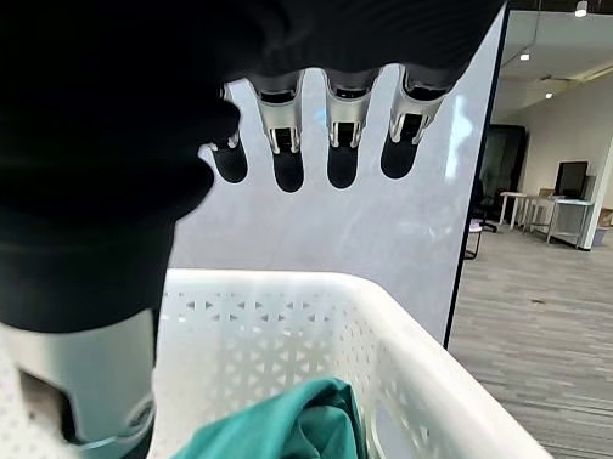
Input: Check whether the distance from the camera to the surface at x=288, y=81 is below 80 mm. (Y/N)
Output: N
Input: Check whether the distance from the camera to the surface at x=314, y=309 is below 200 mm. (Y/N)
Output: N
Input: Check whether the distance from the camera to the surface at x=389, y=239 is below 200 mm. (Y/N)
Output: N
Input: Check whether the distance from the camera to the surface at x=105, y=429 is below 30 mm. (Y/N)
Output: N
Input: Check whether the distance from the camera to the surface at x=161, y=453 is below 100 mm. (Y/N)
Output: N
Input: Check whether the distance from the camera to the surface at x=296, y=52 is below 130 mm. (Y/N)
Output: Y
